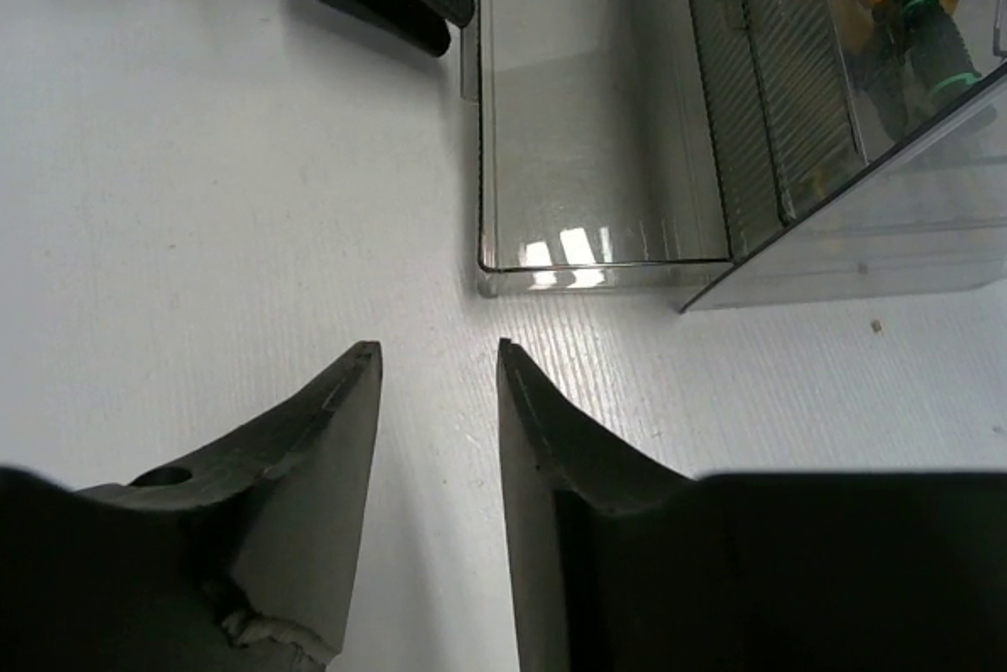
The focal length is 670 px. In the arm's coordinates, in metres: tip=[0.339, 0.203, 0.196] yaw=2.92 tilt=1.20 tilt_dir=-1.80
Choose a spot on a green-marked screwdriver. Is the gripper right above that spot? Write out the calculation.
Green-marked screwdriver: at (941, 60)
Where the gripper would land: (443, 434)
Gap right in the image ≈ 0.142 m
Gap up in the image ≈ 0.092 m
Image right, in the arm's axes = (cos(yaw), sin(yaw)) = (cos(2.92), sin(2.92)) = (-0.976, 0.220)
Image up, in the arm's axes = (-sin(yaw), cos(yaw)) = (-0.220, -0.976)
Move = gap right × image right + gap up × image up = 0.142 × (-0.976, 0.220) + 0.092 × (-0.220, -0.976) = (-0.159, -0.059) m
Goal = tip + move = (0.339, 0.203) + (-0.159, -0.059) = (0.180, 0.144) m
Length of the move = √((-0.159)² + (-0.059)²) = 0.170 m
Lined up (within 0.02 m)? 0.170 ≥ 0.02, so no
